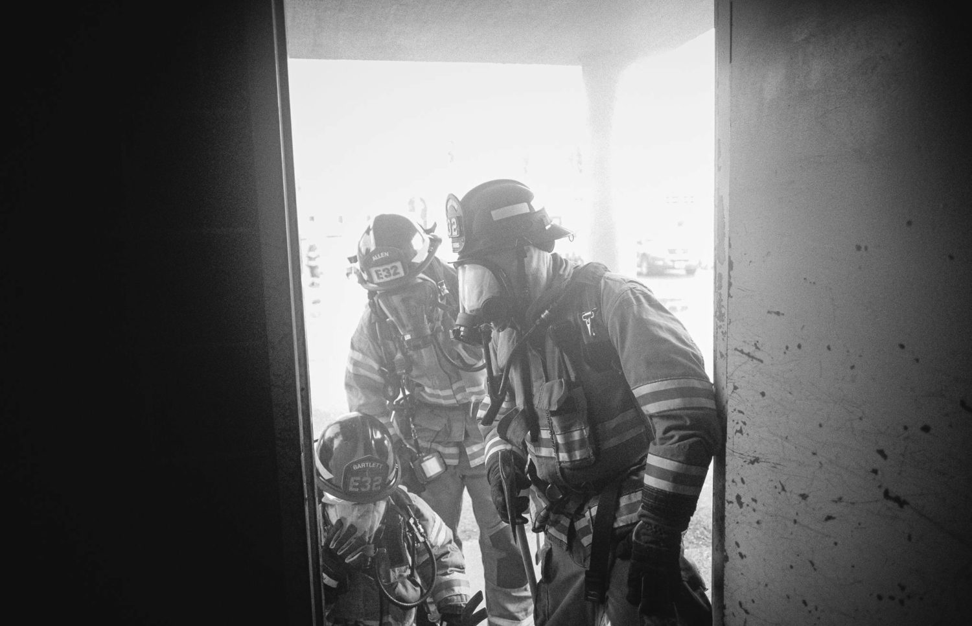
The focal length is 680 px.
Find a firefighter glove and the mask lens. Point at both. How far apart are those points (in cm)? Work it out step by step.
Firefighter glove: pixel (509, 485), depth ≈ 152.4 cm
Mask lens: pixel (412, 310), depth ≈ 215.9 cm
Difference in the image plane ≈ 48.8 cm
Depth difference = 215.9 − 152.4 = 63.5 cm
Total distance = √(difference in the image plane² + depth difference²) = √(48.8² + 63.5²) = 80.1 cm
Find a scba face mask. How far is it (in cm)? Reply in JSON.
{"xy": [482, 299], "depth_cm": 153.4}
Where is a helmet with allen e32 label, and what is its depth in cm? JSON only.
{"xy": [394, 252], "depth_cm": 209.6}
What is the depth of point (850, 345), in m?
0.797
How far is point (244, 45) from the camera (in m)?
0.875
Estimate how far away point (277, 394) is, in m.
0.911
